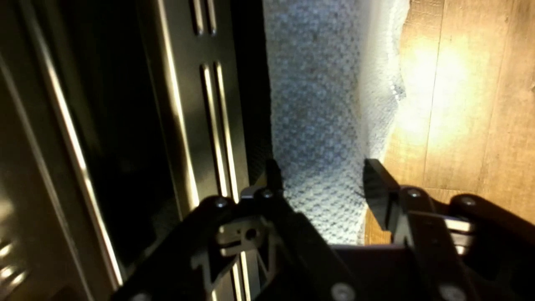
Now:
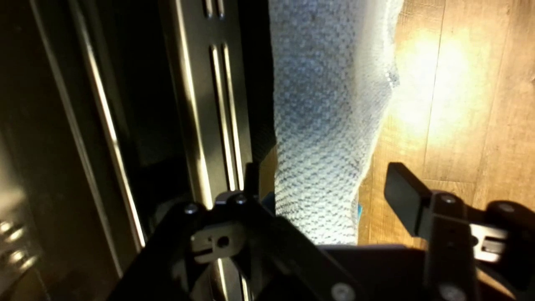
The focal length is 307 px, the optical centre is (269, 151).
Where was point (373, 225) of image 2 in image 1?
[373, 235]
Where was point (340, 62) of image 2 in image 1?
[345, 85]
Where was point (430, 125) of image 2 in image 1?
[430, 133]
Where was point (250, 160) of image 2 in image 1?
[246, 182]
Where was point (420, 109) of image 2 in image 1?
[419, 117]
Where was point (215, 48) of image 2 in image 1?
[206, 67]
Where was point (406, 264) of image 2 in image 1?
on the gripper
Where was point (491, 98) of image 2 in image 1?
[490, 106]
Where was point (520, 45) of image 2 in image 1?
[519, 53]
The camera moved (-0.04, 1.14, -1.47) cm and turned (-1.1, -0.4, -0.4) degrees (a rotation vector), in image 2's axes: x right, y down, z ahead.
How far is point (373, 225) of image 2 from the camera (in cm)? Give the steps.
Same point in image 1: (373, 235)
Lens distortion: small
Corrected for the turn = (373, 235) rotated by (1.1, 0.4, 0.4) degrees = (374, 230)
Parallax in y = 230 − 225 = 5 px, too small to triangulate
Depth ≈ 113.8 cm
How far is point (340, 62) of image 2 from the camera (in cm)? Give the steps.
Same point in image 1: (345, 85)
Lens distortion: small
Corrected for the turn = (345, 85) rotated by (1.1, 0.4, 0.4) degrees = (348, 79)
Parallax in y = 79 − 62 = 17 px
Pixels from centre = 79 − 151 = -72 px
Depth = (focal length × move down − pixels from centre × move ahead) / parallax = (307 × 1.14 − (-72) × (-1.47)) / 17 = (349.98 − 105.84) / 17 = 244.14 / 17 = 14.4 cm
